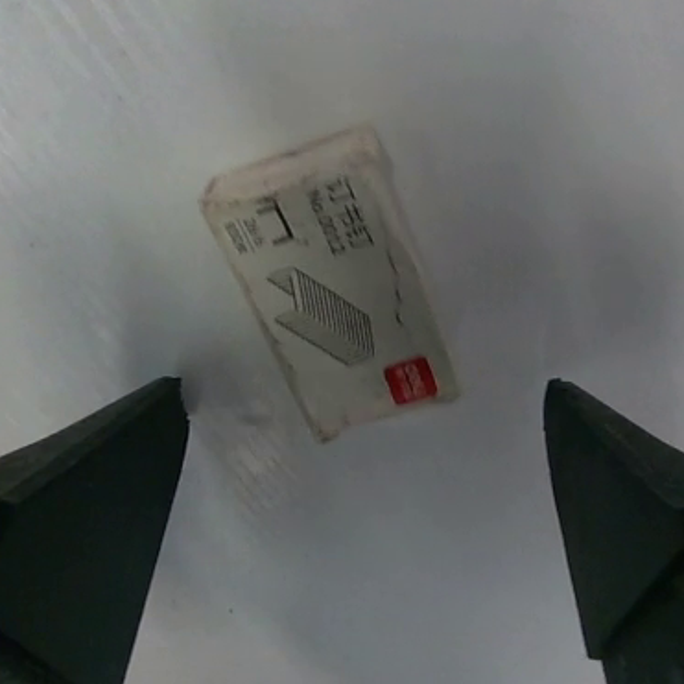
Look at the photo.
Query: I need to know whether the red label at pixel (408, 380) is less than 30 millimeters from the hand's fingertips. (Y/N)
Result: Y
